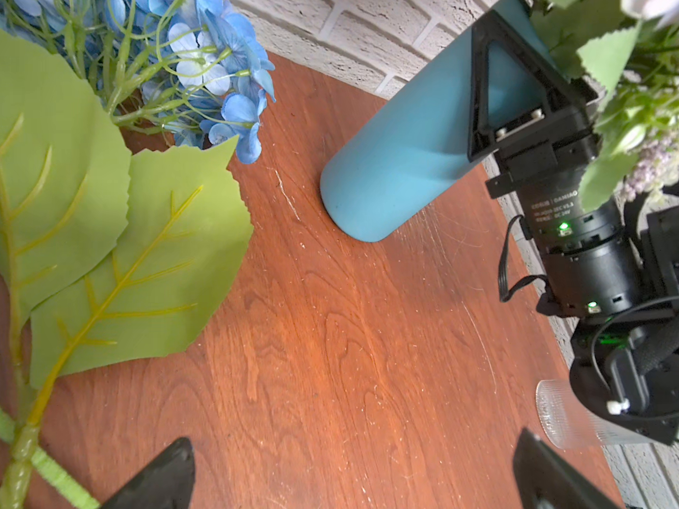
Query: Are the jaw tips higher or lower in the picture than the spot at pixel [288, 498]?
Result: Higher
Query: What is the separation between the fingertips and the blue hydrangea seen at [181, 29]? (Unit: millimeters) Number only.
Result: 258
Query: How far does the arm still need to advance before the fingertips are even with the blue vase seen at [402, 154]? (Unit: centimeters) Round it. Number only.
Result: 22
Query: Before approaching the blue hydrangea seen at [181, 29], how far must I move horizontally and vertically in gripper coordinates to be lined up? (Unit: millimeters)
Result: left: 112 and up: 122
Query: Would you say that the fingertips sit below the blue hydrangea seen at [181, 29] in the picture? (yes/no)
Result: Yes
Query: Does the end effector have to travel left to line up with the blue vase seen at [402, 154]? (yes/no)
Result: No
